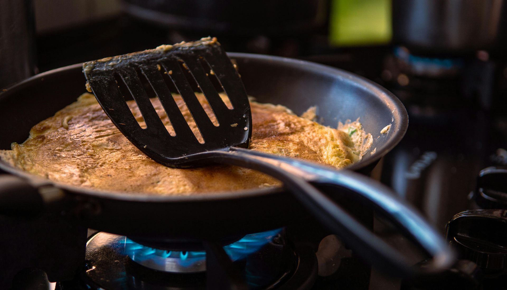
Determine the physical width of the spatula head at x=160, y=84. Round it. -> 0.09 m.
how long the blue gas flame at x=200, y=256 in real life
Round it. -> 0.10 m.
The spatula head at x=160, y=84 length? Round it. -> 0.12 m.
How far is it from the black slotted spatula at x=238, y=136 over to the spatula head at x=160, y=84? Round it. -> 0.07 m.
